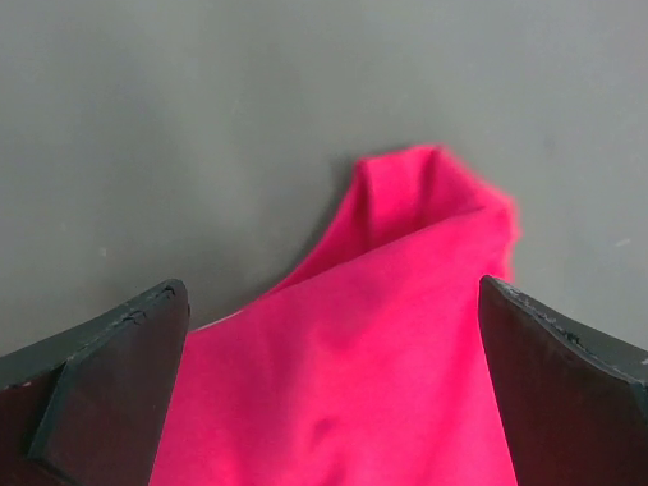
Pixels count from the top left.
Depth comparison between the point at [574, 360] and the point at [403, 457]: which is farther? the point at [403, 457]
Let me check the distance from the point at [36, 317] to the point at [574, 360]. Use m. 0.165 m
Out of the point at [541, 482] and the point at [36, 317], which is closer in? the point at [541, 482]
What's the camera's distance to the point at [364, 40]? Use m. 0.229 m
